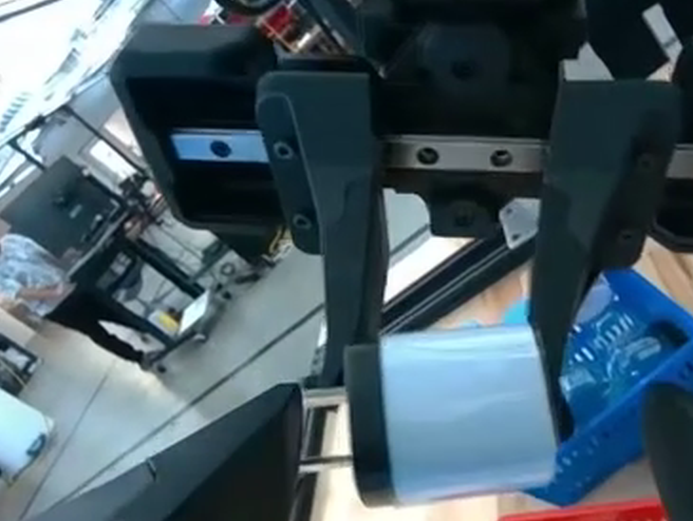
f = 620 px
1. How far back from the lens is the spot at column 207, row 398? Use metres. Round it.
3.60 m
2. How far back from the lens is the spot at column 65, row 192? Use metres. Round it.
4.12 m
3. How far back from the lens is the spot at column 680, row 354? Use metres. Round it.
0.33 m
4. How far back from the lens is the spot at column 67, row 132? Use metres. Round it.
5.16 m
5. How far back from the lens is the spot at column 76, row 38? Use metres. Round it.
4.98 m
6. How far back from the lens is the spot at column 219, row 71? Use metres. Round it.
0.17 m
